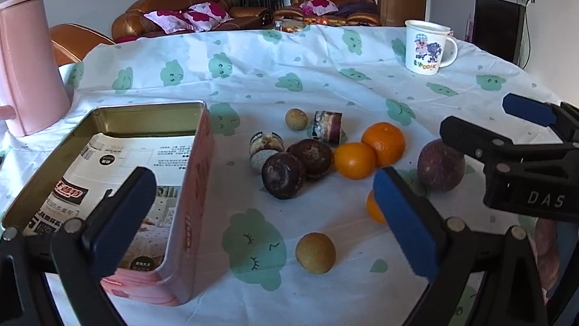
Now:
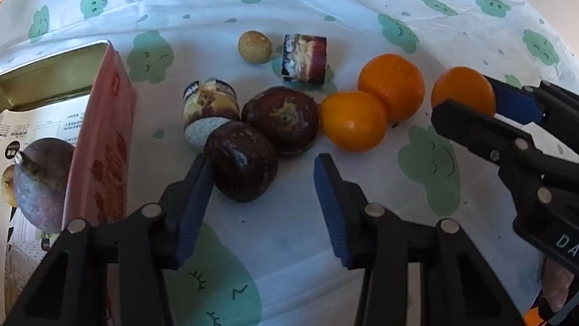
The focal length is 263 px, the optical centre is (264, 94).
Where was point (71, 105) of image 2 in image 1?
[162, 140]
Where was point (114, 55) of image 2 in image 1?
[206, 111]
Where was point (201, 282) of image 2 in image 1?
[250, 240]
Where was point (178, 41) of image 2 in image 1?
[242, 112]
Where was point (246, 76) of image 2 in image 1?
[290, 136]
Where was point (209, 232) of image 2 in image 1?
[259, 215]
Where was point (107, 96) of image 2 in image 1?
[204, 133]
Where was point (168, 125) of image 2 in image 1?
[237, 159]
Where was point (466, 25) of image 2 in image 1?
[462, 102]
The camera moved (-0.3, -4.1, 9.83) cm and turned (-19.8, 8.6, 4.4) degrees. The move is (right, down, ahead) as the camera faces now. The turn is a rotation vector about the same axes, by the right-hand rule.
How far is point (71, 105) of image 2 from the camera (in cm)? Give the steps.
In image 1: (162, 140)
Lens distortion: too large to triangulate
Depth ≈ 16.9 cm
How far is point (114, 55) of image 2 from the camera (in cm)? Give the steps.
In image 1: (206, 111)
Lens distortion: too large to triangulate
Depth ≈ 14.9 cm
